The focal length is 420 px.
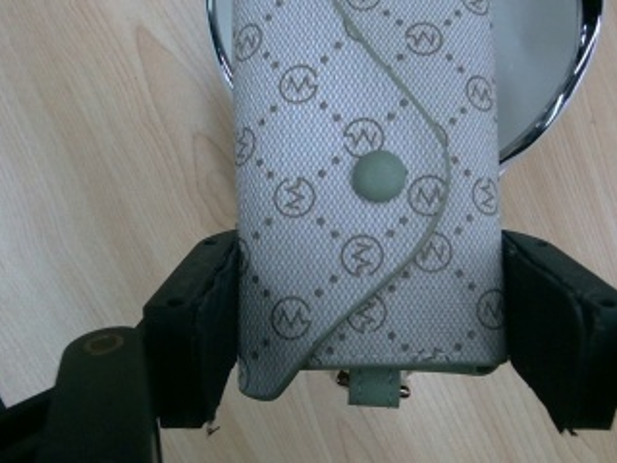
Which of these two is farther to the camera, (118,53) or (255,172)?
(118,53)

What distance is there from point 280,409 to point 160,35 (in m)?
0.195

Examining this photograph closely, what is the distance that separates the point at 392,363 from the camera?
0.272ft

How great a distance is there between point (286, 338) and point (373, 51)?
0.061 m

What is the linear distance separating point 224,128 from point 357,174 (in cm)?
14.2

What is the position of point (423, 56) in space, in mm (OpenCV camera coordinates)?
(24, -36, 85)

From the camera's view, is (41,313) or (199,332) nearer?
(199,332)

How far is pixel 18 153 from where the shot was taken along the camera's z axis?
0.198m

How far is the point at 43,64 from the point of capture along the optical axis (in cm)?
19.9

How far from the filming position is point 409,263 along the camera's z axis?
0.274 feet

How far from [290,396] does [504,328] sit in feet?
0.507

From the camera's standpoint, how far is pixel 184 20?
20.7cm

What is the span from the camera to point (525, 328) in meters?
0.080

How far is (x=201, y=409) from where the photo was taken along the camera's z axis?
0.071 metres

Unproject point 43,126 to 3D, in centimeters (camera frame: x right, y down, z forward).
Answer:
(-12.1, -4.8, 19.9)

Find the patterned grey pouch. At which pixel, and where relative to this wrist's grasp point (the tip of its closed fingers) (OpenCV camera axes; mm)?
(365, 193), offset (-5, -14, -28)

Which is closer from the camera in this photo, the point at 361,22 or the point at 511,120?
the point at 361,22

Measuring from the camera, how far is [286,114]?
0.086m
